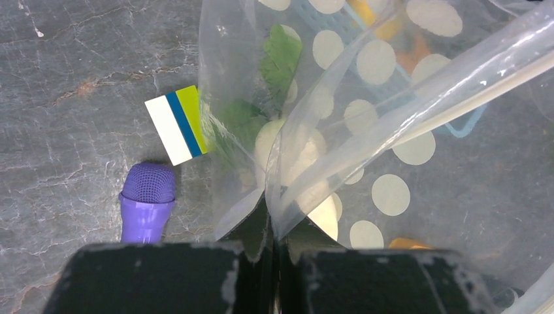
[request] The striped block — real length in mm?
[reply] 63
[request] The striped block: how wide in mm?
[reply] 40
[request] Need depth of the striped block from the camera. (in mm)
[reply] 264
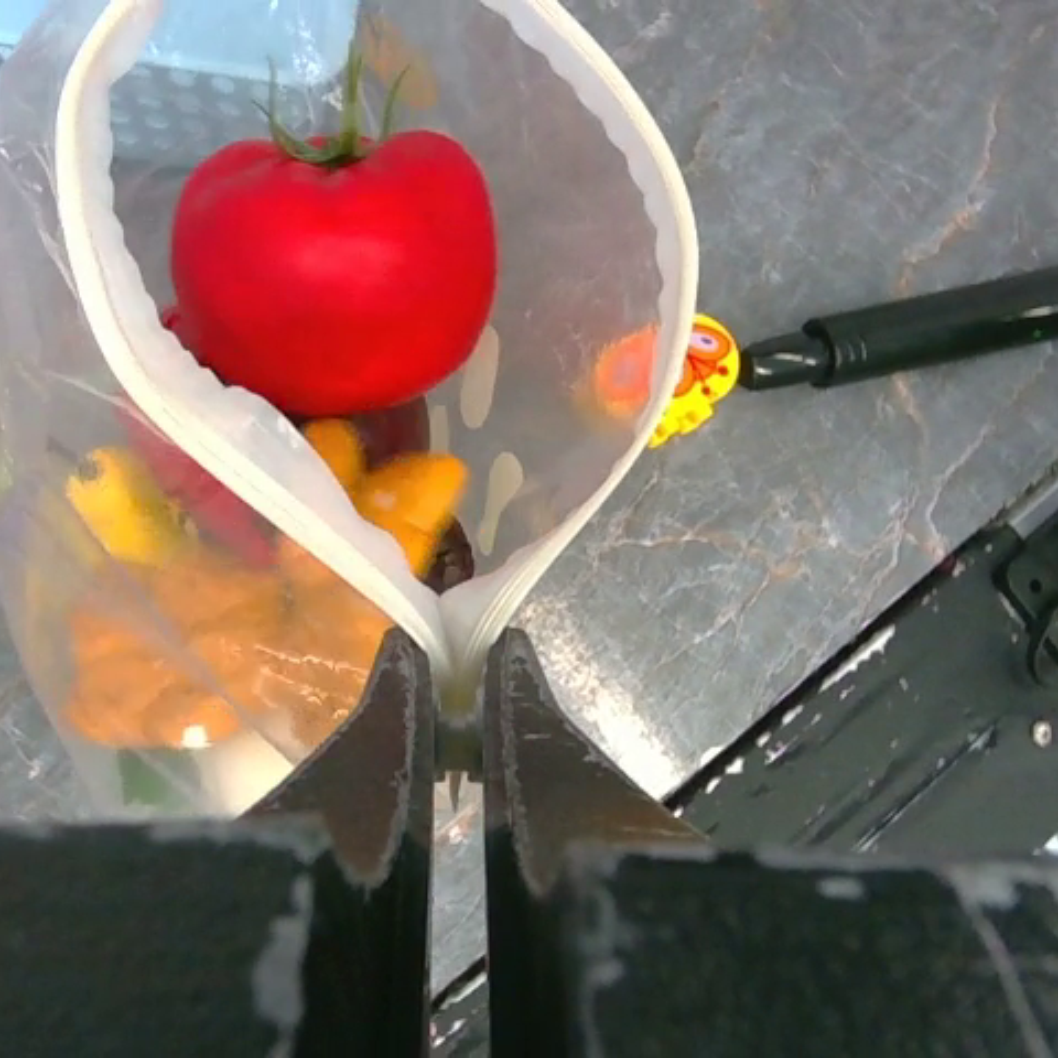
[request] The red tomato at (329, 254): how wide in mm?
[reply] 77
[request] Need depth of the red tomato at (329, 254) from the camera. (in mm)
[reply] 215
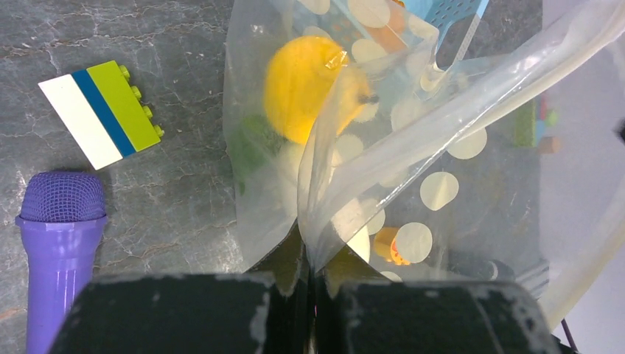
[request] Need depth of the striped block at (92, 96) from the camera. (in mm)
[reply] 219
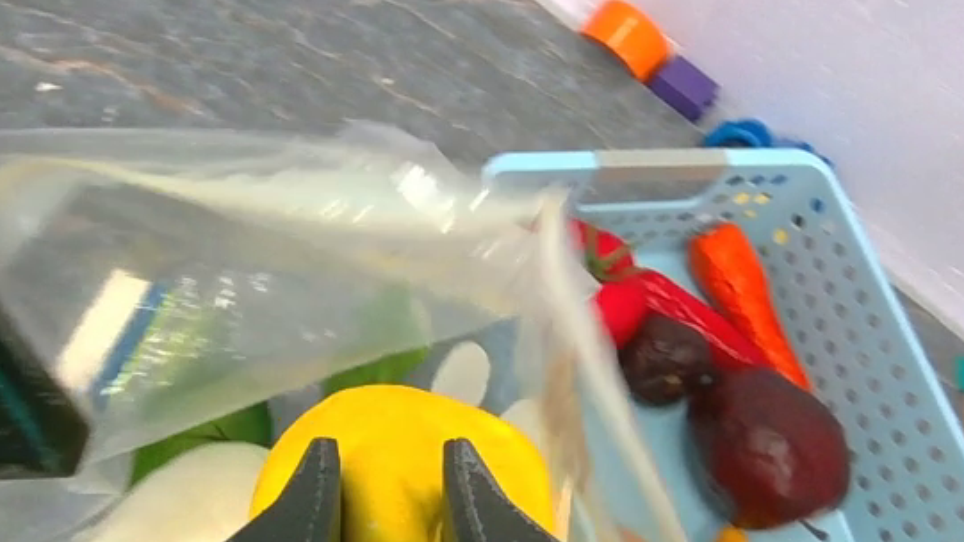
[request] Need depth of the dark maroon ball from the camera. (in mm)
[reply] 398
